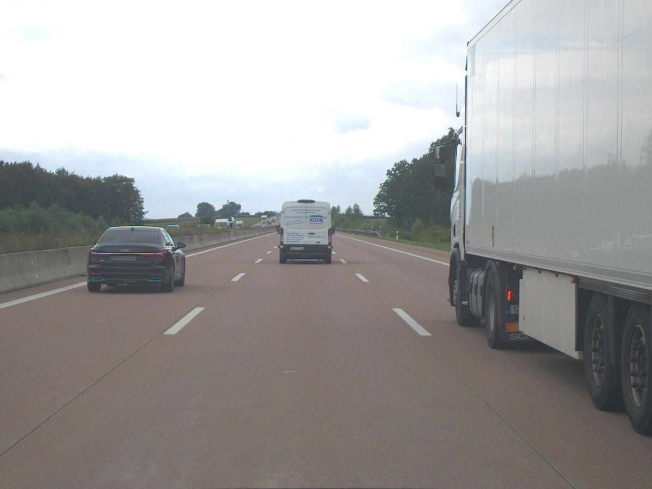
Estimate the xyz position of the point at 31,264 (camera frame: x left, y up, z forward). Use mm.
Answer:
(6856, -457, 32495)

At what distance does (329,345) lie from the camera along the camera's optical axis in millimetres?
17456

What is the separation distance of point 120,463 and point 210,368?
19.0ft

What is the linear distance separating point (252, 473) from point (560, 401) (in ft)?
14.6

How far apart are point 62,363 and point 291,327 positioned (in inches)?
234

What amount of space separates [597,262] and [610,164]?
811mm

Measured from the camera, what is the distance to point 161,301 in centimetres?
2637

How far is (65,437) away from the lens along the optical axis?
989 centimetres

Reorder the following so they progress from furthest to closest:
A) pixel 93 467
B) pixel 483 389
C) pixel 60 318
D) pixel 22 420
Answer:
pixel 60 318 → pixel 483 389 → pixel 22 420 → pixel 93 467

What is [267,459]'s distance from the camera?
29.8 ft

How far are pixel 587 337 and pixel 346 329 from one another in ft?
26.3

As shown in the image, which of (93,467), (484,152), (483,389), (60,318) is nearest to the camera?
(93,467)

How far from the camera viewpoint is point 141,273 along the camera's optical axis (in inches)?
1080

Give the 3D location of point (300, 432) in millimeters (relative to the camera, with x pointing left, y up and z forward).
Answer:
(192, -1371, 10269)

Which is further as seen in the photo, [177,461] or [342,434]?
[342,434]

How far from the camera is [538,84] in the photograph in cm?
1426

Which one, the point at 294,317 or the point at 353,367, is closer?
the point at 353,367

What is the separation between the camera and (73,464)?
8865 mm

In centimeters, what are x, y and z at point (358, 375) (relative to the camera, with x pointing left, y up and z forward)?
(-33, -131, 1410)

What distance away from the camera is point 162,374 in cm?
1405

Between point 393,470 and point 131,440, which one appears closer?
point 393,470

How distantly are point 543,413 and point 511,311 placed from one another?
5.14m

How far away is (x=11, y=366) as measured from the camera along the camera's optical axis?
1465 centimetres
